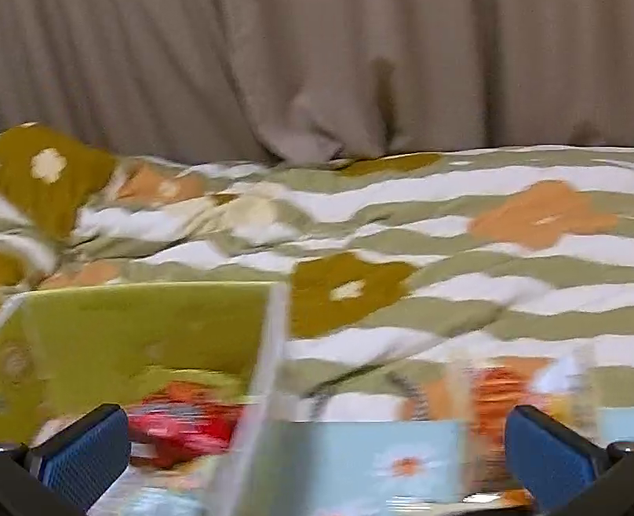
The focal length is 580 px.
camera to the red bag near (x=187, y=417) distance pls

37.0 centimeters

Estimate the camera's range to the spot at pixel (x=574, y=477).

9.4 centimeters

How far away from the viewer does the box near (x=116, y=338) sit?

47.7 centimeters

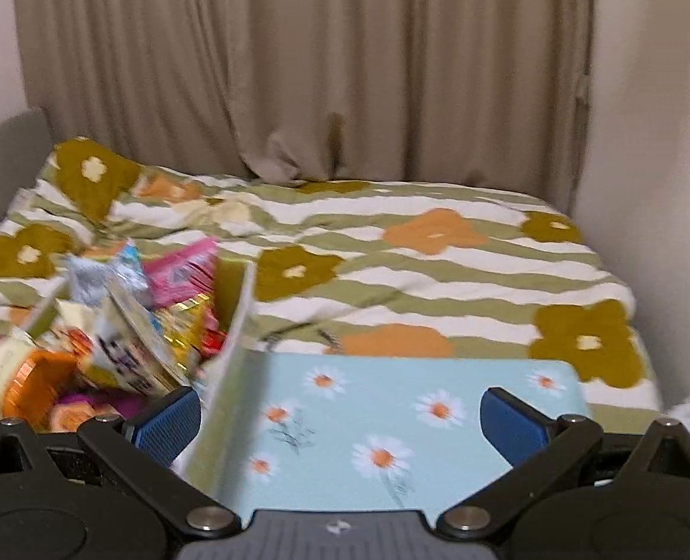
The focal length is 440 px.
camera to the spot at pixel (x=632, y=72) distance pls

98.0 centimeters

Estimate the camera's range to the daisy lid near (x=390, y=397).

49.7 centimeters

How far away from the viewer does the spot at pixel (x=376, y=159) sit?

151.3 centimeters

